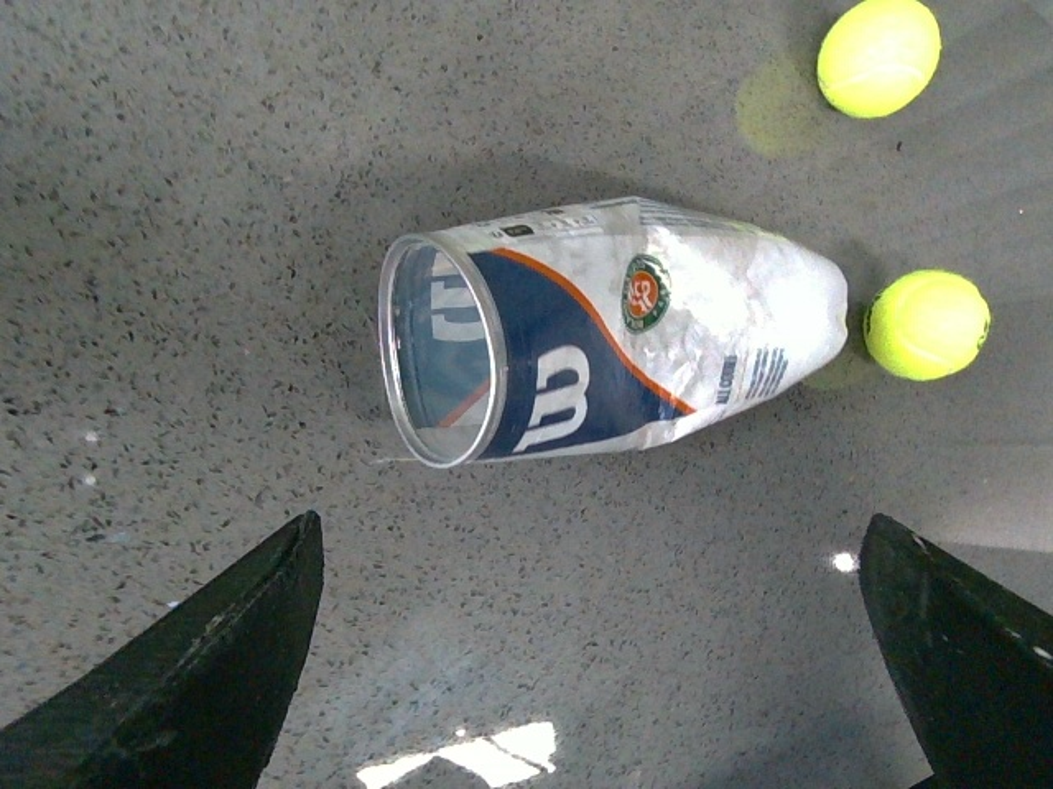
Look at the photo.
How wide does the hand have to open to take the can in millimetres? Just the number.
84
Need the farther of the can and the yellow-green felt tennis ball located at (x=879, y=56) from the camera.
yellow-green felt tennis ball
